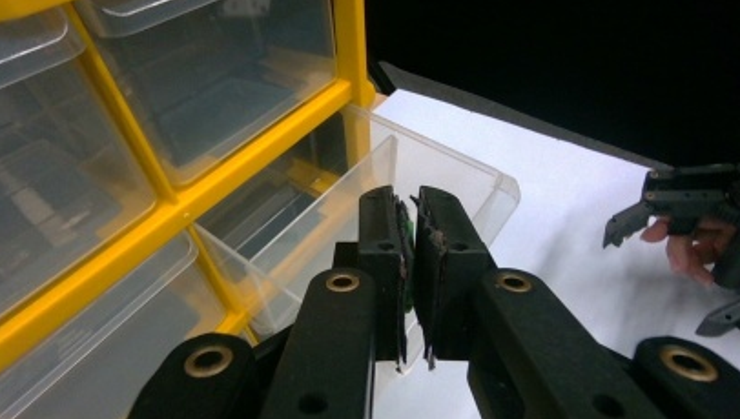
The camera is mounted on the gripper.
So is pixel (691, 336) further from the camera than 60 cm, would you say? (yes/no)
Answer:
no
